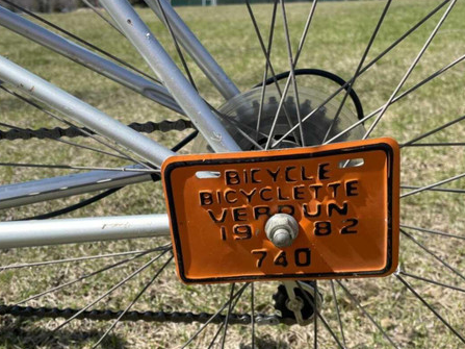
What's the length of the vector from point (323, 201) to the metal license plate at (295, 190)? (in centimeters) Leave out the unit.
Answer:
1.9
What's the length of the vector from point (284, 268) to the bicycle chain at (28, 131)? (in centimeters) Leave out the unit.
Answer:
22.1
What's the length of the vector from point (283, 259) to point (275, 252)? (in centimeters) Leave out the unit.
Answer:
0.7
From this vantage point, how far off is the bicycle chain at (28, 131)? (in centimeters) Leave out the unit.
Answer:
62.3
How far is the metal license plate at (295, 190) from me, looking through this camera? (in centimeters) Leave out the unit.
Answer:
52.4
At what distance from the camera does point (323, 201) appear? (in centimeters) Leave out the unit.
Answer:
52.5
